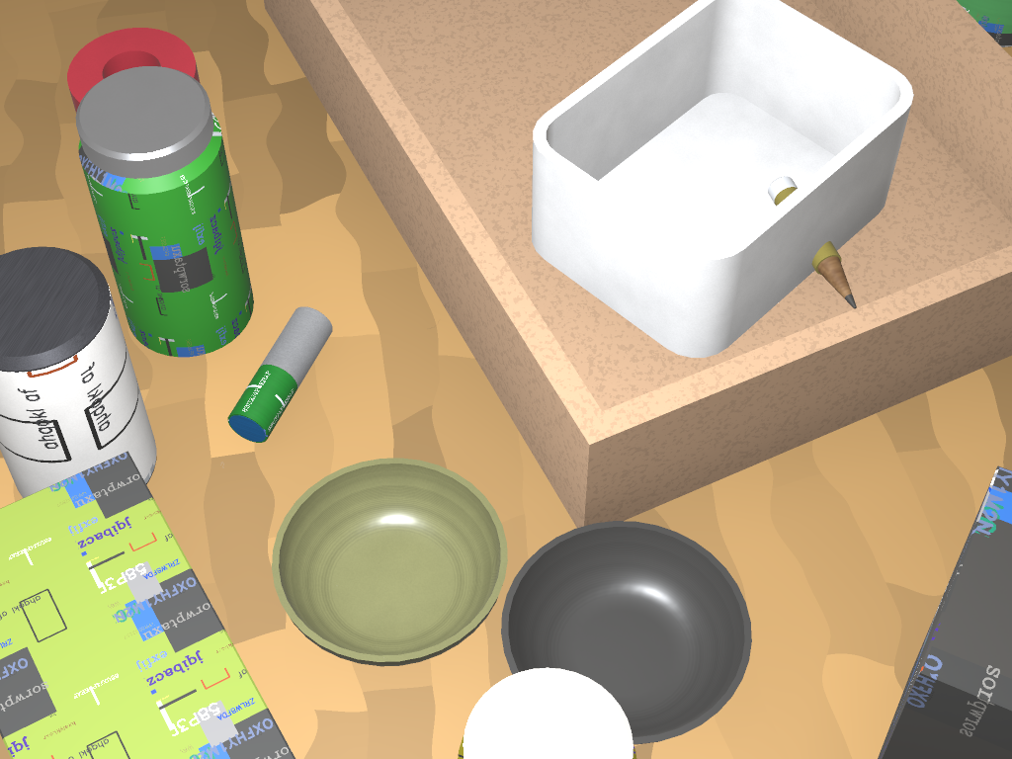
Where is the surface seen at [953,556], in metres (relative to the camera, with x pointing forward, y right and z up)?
(0.755, 0.202, -0.080)

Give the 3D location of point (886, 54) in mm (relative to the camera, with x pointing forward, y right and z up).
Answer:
(921, 210, 179)

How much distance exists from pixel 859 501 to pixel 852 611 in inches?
2.29

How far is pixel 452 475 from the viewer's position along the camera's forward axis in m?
0.748

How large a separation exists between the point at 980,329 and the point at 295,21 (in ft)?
1.313

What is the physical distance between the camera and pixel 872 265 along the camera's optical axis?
0.854 meters

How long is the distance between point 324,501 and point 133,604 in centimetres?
11.5

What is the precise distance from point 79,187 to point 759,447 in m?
0.387

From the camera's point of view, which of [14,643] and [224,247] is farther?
[224,247]

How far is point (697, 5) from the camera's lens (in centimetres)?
86.2

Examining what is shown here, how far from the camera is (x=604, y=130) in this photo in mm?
858

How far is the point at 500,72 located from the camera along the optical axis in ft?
3.079

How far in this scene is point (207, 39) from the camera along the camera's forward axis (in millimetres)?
960

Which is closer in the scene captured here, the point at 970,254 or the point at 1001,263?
the point at 1001,263

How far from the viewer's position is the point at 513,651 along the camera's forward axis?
0.700 m

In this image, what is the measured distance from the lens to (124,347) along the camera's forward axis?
717mm

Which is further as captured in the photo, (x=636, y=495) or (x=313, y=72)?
(x=313, y=72)

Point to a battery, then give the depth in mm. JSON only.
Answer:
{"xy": [280, 375], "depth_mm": 791}
